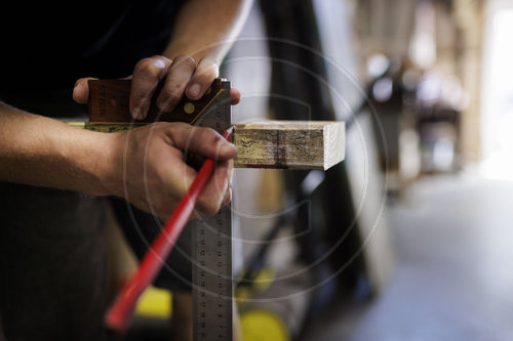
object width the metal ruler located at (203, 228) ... 38mm.
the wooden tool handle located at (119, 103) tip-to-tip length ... 132mm.
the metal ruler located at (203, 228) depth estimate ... 685mm.
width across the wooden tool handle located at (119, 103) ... 42mm.
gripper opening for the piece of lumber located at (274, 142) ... 45mm.
